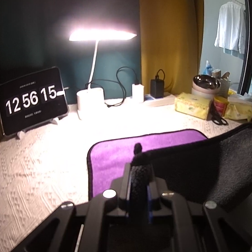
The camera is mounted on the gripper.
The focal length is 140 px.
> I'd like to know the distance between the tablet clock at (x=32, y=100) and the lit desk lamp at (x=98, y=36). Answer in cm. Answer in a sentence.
The actual distance between the tablet clock at (x=32, y=100) and the lit desk lamp at (x=98, y=36) is close to 29.1 centimetres.
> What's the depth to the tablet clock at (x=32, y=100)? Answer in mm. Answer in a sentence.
The range from the camera to the tablet clock at (x=32, y=100) is 376 millimetres.
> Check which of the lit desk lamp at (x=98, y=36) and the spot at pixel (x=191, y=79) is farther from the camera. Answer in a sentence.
Of the lit desk lamp at (x=98, y=36) and the spot at pixel (x=191, y=79), the more distant from the viewpoint is the spot at pixel (x=191, y=79).
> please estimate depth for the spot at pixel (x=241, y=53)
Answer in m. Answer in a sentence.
The spot at pixel (x=241, y=53) lies at roughly 1.077 metres from the camera.
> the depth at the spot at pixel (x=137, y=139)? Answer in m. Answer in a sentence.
The spot at pixel (x=137, y=139) lies at roughly 0.334 metres from the camera.
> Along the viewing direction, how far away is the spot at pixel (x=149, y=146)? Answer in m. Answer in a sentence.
The range from the camera to the spot at pixel (x=149, y=146) is 0.308 metres.
